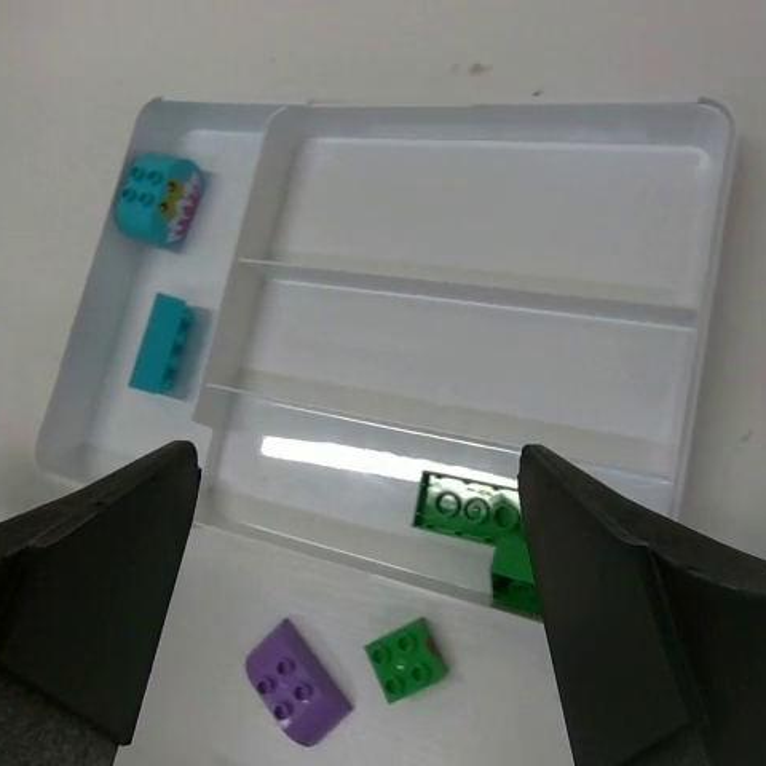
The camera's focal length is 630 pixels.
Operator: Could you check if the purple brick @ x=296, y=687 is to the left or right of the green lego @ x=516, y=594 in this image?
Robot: Left
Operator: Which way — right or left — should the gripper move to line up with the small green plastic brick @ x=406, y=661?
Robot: Right
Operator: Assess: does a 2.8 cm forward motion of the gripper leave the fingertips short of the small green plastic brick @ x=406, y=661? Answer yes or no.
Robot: No
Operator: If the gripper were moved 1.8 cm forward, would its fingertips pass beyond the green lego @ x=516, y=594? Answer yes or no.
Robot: No
